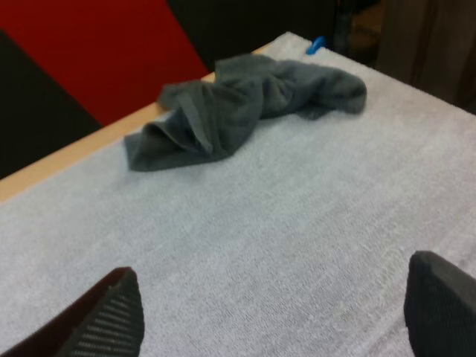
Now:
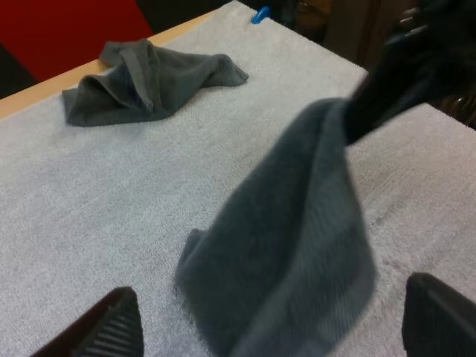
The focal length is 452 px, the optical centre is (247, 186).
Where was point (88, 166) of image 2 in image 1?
[151, 213]
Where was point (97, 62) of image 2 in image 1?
[155, 105]
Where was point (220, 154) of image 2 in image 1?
[283, 194]
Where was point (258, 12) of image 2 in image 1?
[313, 42]
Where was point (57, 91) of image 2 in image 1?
[120, 136]
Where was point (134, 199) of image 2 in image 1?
[197, 246]
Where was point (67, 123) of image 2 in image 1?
[130, 169]
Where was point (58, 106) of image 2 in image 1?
[121, 153]
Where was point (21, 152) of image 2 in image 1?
[87, 201]
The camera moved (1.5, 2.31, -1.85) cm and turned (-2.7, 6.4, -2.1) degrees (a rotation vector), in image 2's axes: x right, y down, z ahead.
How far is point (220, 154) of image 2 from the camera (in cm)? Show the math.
In image 1: (283, 194)
Lens distortion: small
Corrected for the turn = (283, 194) rotated by (2.7, -6.4, 2.1) degrees = (233, 173)
Parallax in y = 173 − 154 = 19 px
Pixels from centre = 173 − 186 = -13 px
Depth = (focal length × move down − pixels from centre × move ahead) ÷ parallax = (452 × 2.31 − (-13) × (-1.85)) ÷ 19 = (1044.12 − 24.05) ÷ 19 = 1020.07 ÷ 19 = 53.7 cm
